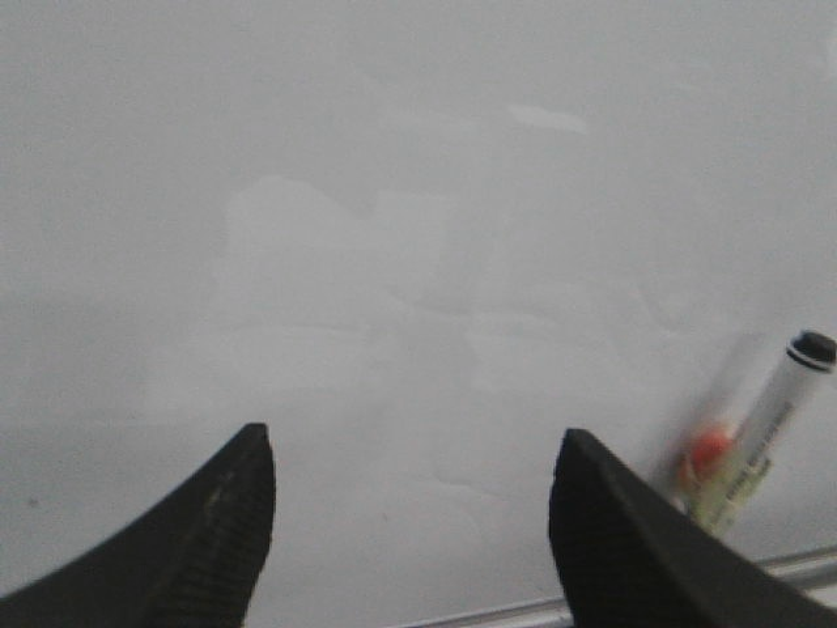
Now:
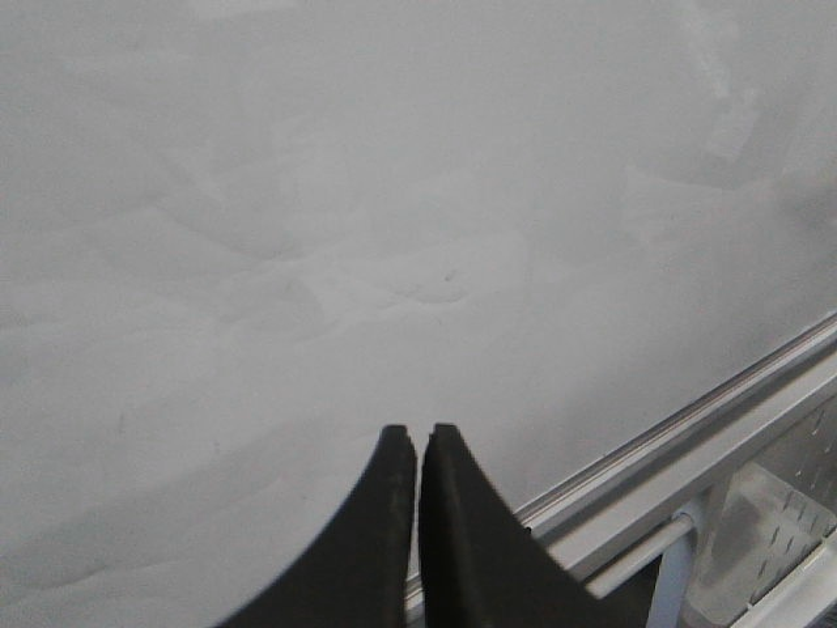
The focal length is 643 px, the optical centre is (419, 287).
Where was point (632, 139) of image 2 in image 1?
out of view
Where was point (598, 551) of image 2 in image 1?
out of view
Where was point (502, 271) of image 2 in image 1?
[798, 419]
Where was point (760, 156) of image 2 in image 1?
out of view
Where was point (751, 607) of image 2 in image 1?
out of view
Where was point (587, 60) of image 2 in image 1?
out of view
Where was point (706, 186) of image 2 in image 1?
out of view
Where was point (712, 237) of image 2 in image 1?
out of view
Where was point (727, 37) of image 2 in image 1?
out of view
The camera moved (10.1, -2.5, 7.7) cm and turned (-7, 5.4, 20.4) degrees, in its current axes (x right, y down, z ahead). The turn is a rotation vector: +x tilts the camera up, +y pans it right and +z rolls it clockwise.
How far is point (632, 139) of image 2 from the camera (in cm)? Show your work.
In image 1: out of view, so can't triangulate
Estimated depth ≈ 19.9 cm
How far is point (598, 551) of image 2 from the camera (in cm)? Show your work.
In image 1: out of view, so can't triangulate
Estimated depth ≈ 30.8 cm
